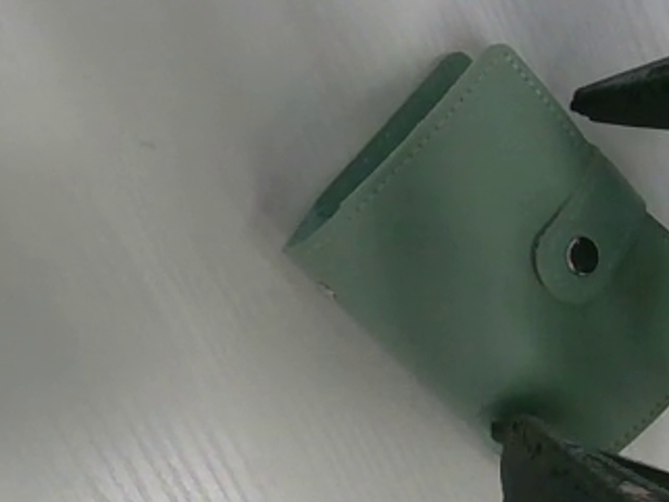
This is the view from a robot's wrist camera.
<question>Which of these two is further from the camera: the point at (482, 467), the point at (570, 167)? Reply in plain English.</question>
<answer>Looks like the point at (482, 467).</answer>
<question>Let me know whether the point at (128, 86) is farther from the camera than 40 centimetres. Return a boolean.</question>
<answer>False</answer>
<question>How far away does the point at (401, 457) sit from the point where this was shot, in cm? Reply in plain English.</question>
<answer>26.3 centimetres.</answer>
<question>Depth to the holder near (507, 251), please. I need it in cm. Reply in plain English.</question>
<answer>Maybe 23.0 centimetres.</answer>
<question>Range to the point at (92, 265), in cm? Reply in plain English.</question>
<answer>It's roughly 23.5 centimetres from the lens.</answer>
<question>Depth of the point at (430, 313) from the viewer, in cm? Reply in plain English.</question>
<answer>Estimated at 23.1 centimetres.</answer>
